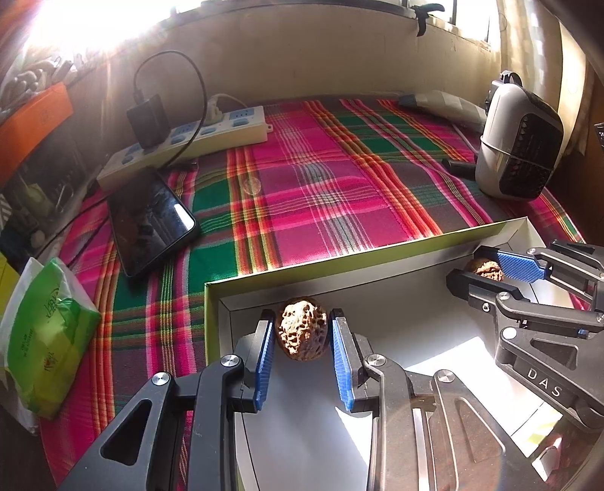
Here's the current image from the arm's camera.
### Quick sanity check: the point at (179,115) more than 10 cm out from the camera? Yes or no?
yes

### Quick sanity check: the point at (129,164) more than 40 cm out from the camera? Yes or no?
no

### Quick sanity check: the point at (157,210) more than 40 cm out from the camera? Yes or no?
no

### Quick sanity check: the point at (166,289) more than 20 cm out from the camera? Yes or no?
no

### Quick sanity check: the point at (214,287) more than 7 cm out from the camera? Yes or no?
yes

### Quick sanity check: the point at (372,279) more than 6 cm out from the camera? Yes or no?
yes

